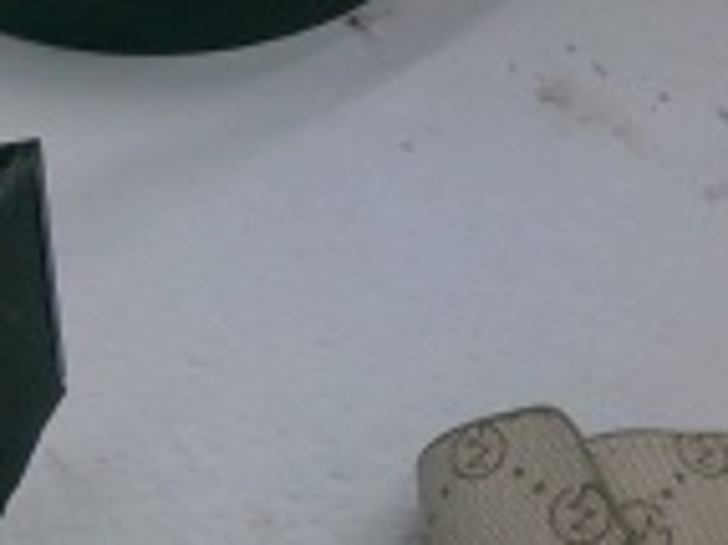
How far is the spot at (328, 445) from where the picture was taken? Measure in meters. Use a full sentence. The spot at (328, 445) has a depth from the camera of 0.191 m.
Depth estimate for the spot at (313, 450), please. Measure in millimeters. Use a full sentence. From the viewpoint of this photo, the spot at (313, 450) is 189 mm away.
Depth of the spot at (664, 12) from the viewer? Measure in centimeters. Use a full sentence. The estimated depth of the spot at (664, 12) from the camera is 28.0 cm.
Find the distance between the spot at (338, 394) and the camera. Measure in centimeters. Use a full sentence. In this image, the depth of the spot at (338, 394) is roughly 19.7 cm.
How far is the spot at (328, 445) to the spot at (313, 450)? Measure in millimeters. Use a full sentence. Measured in 3D, the distance from the spot at (328, 445) to the spot at (313, 450) is 3 mm.
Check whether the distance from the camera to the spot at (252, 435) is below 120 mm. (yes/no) No.
